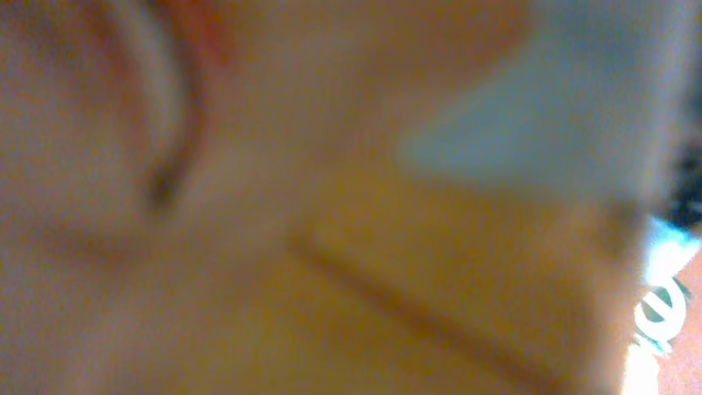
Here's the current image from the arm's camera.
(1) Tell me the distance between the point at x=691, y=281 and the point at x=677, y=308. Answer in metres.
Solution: Best guess: 0.034 metres.
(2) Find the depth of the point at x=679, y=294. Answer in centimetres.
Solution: Around 34.5 centimetres.
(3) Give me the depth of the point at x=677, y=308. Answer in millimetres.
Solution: It's about 343 millimetres away.
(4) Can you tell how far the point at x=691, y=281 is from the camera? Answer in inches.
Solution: The depth is 13.8 inches.
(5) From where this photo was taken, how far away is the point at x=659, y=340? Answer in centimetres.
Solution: It's roughly 33.5 centimetres from the lens.
